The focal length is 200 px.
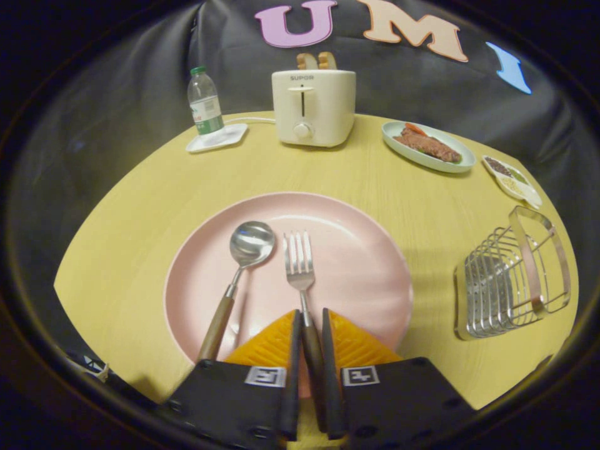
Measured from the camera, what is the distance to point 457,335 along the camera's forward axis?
0.391 ft

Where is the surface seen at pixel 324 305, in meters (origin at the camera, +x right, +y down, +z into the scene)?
(0.019, 0.077, 0.158)

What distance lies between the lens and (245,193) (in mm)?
269

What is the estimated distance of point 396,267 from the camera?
0.507ft

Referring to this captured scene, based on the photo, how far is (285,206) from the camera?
0.222m

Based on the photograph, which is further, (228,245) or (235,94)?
(235,94)

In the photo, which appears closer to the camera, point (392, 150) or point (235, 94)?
point (392, 150)

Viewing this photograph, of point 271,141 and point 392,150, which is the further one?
point 271,141

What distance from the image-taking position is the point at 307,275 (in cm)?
17.3

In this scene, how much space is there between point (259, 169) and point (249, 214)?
12.4 cm

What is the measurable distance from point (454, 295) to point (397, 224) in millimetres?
112

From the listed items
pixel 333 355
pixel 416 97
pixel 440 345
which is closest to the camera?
pixel 333 355

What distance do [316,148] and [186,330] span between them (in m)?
0.350

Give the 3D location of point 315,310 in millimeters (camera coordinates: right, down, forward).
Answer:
(12, 81, 156)

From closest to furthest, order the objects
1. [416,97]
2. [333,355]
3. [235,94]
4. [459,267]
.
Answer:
[333,355]
[459,267]
[416,97]
[235,94]

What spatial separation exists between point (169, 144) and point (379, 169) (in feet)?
1.865

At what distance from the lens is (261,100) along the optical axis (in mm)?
594

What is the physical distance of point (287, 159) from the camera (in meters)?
0.317

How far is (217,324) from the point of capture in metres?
0.123

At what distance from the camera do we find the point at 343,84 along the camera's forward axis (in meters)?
0.229

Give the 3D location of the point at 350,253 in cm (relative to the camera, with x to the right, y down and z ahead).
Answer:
(4.7, 3.0, 18.6)

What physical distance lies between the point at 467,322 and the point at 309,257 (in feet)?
0.535

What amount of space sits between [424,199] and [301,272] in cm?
19.5
